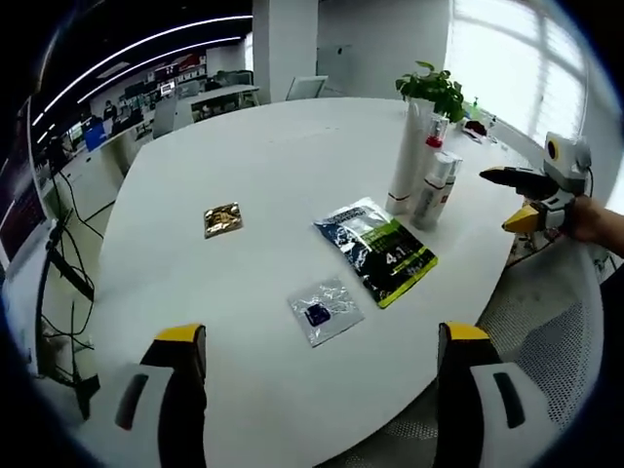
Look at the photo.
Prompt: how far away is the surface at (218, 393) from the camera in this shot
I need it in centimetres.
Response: Approx. 14.2 centimetres

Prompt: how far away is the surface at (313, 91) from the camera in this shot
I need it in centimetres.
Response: Approx. 123.1 centimetres

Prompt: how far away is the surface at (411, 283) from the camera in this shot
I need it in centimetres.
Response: Approx. 23.7 centimetres

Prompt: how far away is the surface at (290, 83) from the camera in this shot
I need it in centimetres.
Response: Approx. 234.2 centimetres

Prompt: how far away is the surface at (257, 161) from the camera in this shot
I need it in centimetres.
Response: Approx. 45.0 centimetres

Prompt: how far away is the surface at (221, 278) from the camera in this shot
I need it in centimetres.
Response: Approx. 23.9 centimetres

